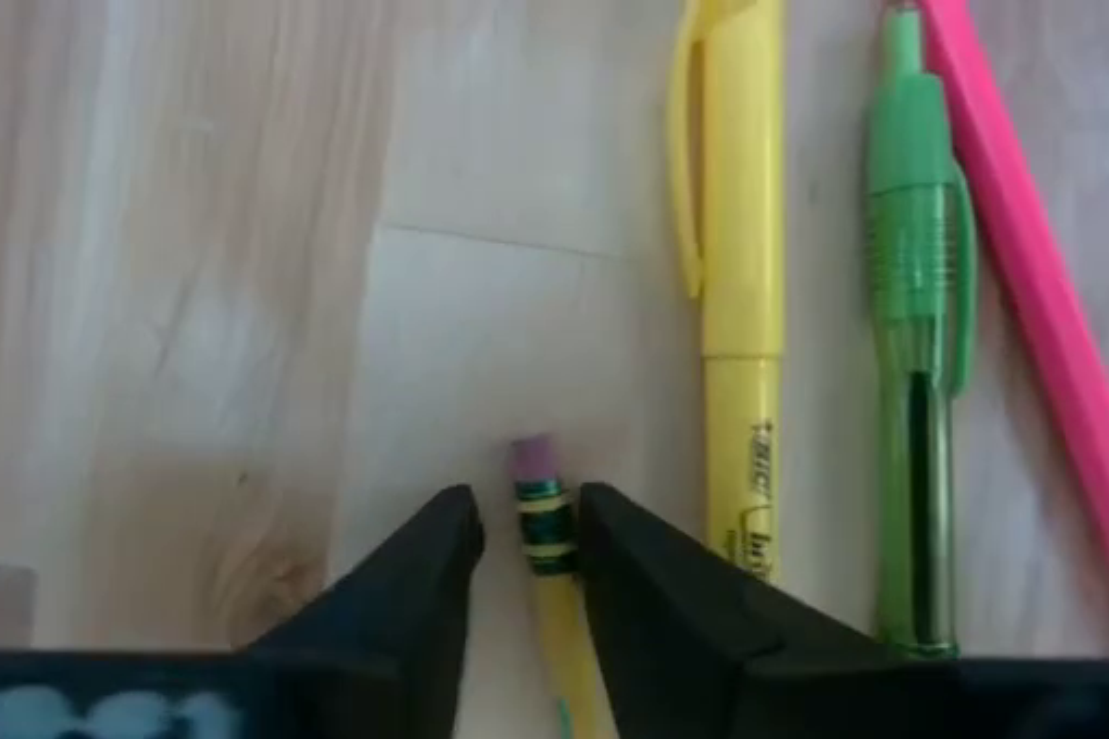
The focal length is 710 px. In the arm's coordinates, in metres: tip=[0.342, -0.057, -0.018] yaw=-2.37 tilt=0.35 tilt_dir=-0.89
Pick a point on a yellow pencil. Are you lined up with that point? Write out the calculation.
Yellow pencil: at (546, 598)
Spot straight below the gripper: (526, 522)
Error right in the image ≈ 0.001 m
Error up in the image ≈ -0.009 m
Image right, in the arm's axes = (cos(yaw), sin(yaw)) = (cos(-2.37), sin(-2.37)) = (-0.717, -0.697)
Image up, in the arm's axes = (-sin(yaw), cos(yaw)) = (0.697, -0.717)
Move = error right · image right + error up · image up = 0.001 · (-0.717, -0.697) + (-0.009) · (0.697, -0.717) = (-0.007, 0.006) m
Goal = tip + move = (0.342, -0.057) + (-0.007, 0.006) = (0.335, -0.051) m
Distance to move = √((-0.007)² + 0.006²) = 0.009 m
Lined up (within 0.02 m)? 0.009 < 0.02, so yes
